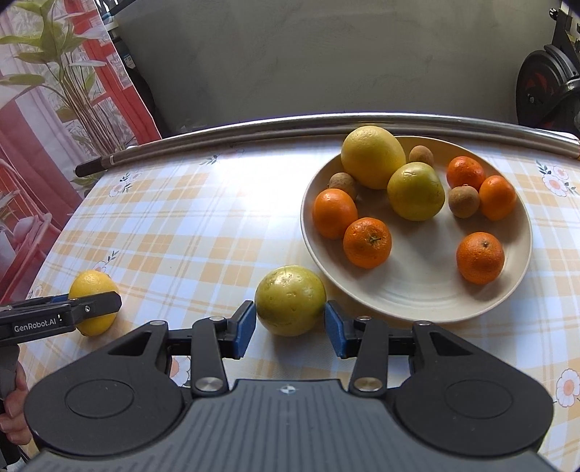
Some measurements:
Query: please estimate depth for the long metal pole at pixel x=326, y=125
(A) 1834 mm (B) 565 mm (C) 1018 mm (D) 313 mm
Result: (D)
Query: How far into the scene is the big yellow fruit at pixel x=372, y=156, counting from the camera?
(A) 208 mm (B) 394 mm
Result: (A)
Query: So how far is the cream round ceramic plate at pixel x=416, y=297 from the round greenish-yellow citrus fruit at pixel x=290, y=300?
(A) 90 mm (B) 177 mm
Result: (A)
